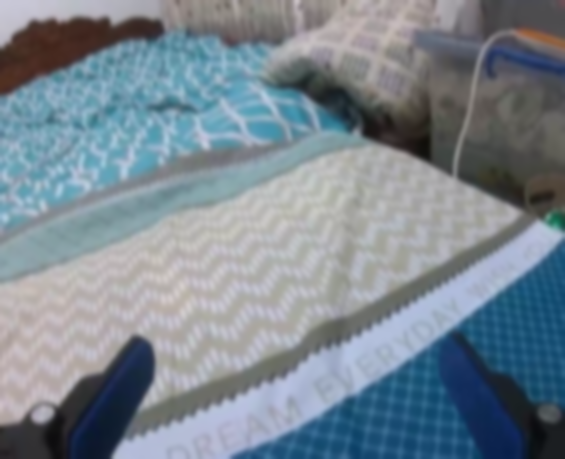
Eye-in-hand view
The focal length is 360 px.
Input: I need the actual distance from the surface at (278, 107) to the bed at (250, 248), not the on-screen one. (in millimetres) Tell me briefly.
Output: Roughly 468 millimeters.
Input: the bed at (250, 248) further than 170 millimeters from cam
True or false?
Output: True.
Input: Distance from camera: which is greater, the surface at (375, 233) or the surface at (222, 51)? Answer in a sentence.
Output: The farther one is the surface at (222, 51).
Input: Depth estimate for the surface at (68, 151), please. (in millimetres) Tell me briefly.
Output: 898 millimeters.
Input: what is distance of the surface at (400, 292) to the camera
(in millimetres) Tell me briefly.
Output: Looks like 289 millimeters.
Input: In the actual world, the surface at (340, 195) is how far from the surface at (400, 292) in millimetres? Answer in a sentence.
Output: I'd say 176 millimeters.
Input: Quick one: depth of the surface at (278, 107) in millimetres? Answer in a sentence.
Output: I'd estimate 745 millimeters.
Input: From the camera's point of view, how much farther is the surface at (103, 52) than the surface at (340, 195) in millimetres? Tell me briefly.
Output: Roughly 1262 millimeters farther from the camera.
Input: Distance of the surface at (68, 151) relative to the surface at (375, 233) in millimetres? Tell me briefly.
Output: Straight line: 936 millimeters.
